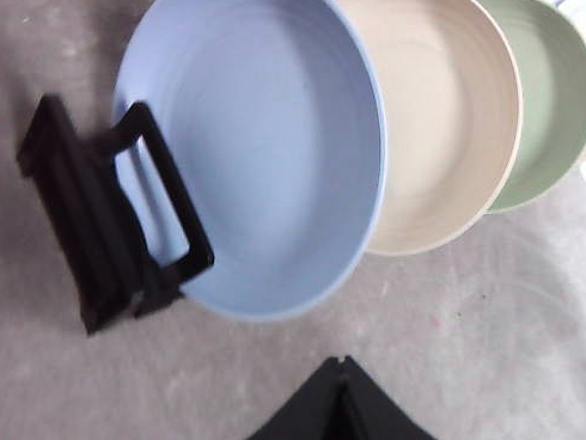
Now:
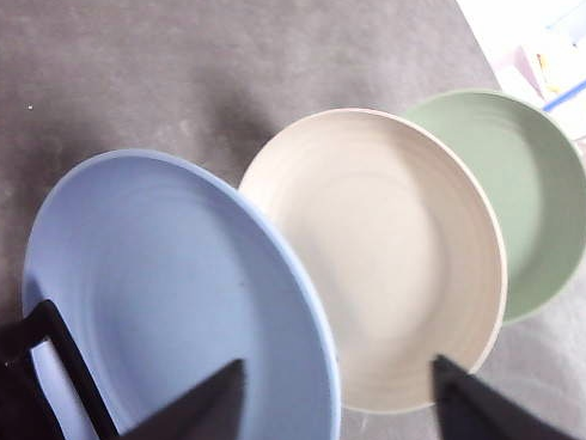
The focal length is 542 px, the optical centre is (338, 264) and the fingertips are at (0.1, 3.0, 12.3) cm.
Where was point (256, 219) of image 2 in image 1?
[342, 18]
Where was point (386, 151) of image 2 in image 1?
[425, 20]
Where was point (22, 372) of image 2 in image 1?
[110, 176]
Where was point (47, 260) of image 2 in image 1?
[138, 72]
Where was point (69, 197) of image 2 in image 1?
[169, 7]
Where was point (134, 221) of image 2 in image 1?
[219, 34]
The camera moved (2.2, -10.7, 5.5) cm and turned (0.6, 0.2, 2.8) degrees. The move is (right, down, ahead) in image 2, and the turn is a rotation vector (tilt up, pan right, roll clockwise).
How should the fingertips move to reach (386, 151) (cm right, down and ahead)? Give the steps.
Match in image 1: (425, 20)
Lens distortion: small
Without the rotation = (425, 20) rotated by (-0.6, -0.2, -2.8) degrees = (411, 23)
Parallax in y = 23 − 151 = -128 px
Pixels from centre = 23 − 264 = -241 px
Depth = (focal length × move down − pixels from centre × move ahead) / parallax = (542 × (-10.7) − (-241) × 5.5) / (-128) = (-5799.4 − (-1325.5)) / (-128) = -4473.9 / (-128) = 35.0 cm
Right of the camera = (x − centre x) × depth / focal length = (386 − 338) × 35.0 / 542 = 3.1 cm
Down from the camera = (y − centre y) × depth / focal length = (151 − 264) × 35.0 / 542 = -7.3 cm
From the fingertips = (right, down, depth) − fingertips = (3.1, -7.3, 35.0) − (0.1, 3.0, 12.3) = (3.0, -10.3, 22.7) cm
Between the fingers? no
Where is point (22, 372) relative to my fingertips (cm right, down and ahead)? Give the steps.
Match in image 1: (110, 176)
Lens distortion: small
Without the rotation = (110, 176) rotated by (-0.6, -0.2, -2.8) degrees = (104, 193)
Parallax in y = 193 − 372 = -179 px
Pixels from centre = 193 − 264 = -71 px
Depth = (focal length × move down − pixels from centre × move ahead) / parallax = (542 × (-10.7) − (-71) × 5.5) / (-179) = (-5799.4 − (-390.5)) / (-179) = -5408.9 / (-179) = 30.2 cm
Right of the camera = (x − centre x) × depth / focal length = (22 − 338) × 30.2 / 542 = -17.6 cm
Down from the camera = (y − centre y) × depth / focal length = (372 − 264) × 30.2 / 542 = 6.0 cm
From the fingertips = (right, down, depth) − fingertips = (-17.6, 6.0, 30.2) − (0.1, 3.0, 12.3) = (-17.7, 3.0, 17.9) cm
Between the fingers? no
